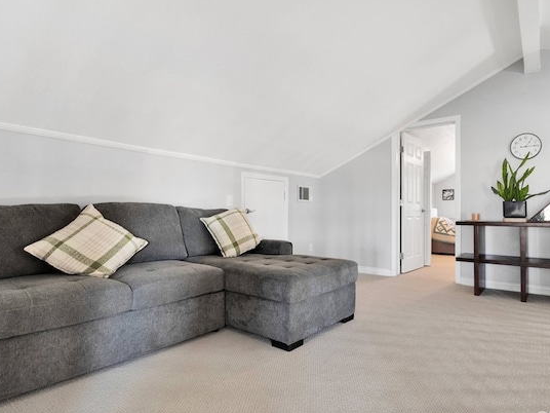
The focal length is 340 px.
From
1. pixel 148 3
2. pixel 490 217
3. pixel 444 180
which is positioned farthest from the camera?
pixel 444 180

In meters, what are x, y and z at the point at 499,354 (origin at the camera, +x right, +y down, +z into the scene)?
(1.37, 0.90, 2.14)

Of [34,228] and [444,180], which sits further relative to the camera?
[444,180]

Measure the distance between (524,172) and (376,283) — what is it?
203 centimetres

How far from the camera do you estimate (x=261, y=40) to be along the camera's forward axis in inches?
97.4

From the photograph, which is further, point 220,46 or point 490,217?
point 490,217

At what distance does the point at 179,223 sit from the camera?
2968 millimetres

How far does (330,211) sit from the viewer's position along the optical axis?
5.15 metres

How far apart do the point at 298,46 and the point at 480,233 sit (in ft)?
10.3

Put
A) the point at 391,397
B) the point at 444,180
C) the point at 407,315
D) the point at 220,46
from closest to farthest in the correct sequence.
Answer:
1. the point at 391,397
2. the point at 220,46
3. the point at 407,315
4. the point at 444,180

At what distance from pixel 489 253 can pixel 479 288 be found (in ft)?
1.64

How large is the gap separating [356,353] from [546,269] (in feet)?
9.73

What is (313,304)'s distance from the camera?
232cm

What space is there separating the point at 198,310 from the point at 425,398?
1368 mm

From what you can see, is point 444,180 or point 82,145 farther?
point 444,180

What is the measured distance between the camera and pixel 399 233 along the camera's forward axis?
15.4ft

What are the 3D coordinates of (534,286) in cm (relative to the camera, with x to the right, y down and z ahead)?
(284, 87, 386)

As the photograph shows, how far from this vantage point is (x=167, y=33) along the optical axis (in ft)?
7.14

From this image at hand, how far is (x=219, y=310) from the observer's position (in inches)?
94.5

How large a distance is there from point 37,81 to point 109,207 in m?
0.93

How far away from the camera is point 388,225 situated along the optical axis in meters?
4.66

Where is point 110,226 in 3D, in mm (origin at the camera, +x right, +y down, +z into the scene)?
(-1120, 136, 2314)

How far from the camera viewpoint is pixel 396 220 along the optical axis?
4647 mm
